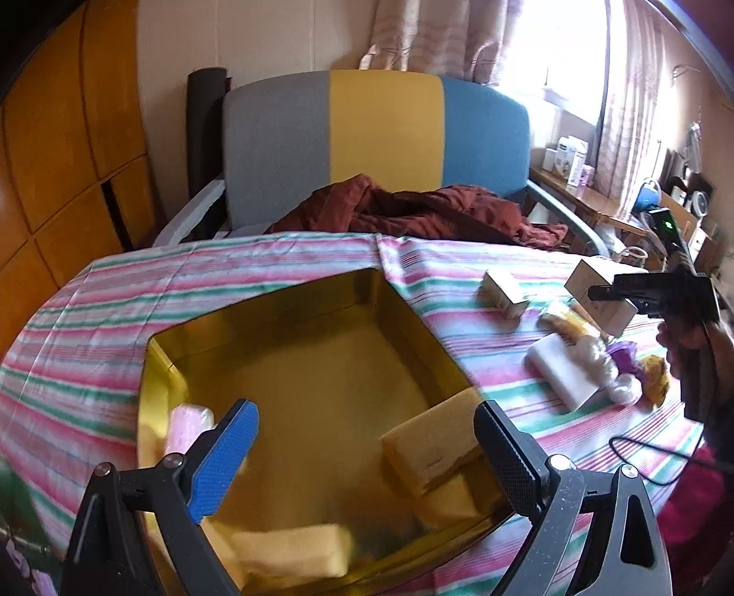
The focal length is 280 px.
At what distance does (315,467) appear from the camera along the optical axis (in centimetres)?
21.2

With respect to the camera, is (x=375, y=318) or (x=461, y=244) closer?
(x=375, y=318)

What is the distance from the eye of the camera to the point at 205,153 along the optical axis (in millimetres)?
781

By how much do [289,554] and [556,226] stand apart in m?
0.877

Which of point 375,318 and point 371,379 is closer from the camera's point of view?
point 371,379

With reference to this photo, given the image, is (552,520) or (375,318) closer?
(552,520)

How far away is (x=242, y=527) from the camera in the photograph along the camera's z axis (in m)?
0.168

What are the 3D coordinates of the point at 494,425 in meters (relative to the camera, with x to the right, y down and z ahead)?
(0.046, 0.037, 0.089)

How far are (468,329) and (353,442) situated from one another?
19.1 cm

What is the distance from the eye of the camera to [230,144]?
2.435 feet

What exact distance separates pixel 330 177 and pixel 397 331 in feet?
2.431

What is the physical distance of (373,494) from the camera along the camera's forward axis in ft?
0.647

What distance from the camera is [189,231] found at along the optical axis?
2.008ft

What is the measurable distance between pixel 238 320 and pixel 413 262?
26.6 cm

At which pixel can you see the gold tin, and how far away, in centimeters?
(321, 349), 30.0 centimeters

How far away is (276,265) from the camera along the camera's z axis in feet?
1.340

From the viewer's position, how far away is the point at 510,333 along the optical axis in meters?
0.325

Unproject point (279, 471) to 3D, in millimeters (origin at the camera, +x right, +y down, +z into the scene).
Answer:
(-73, 128, 208)
